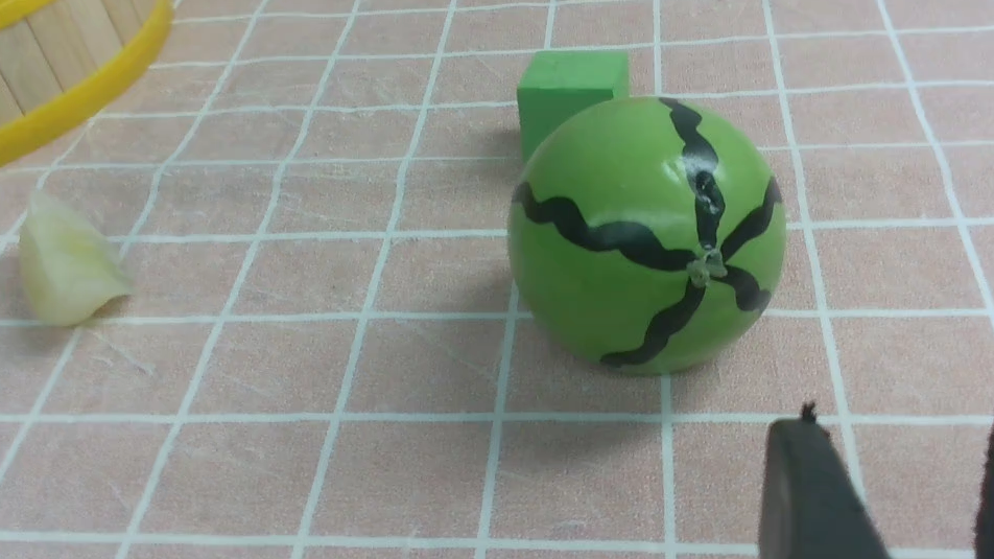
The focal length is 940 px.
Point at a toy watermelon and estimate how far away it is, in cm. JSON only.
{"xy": [647, 204], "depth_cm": 23.4}
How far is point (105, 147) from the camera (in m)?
0.399
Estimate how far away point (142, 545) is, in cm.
26.0
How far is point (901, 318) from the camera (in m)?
0.288
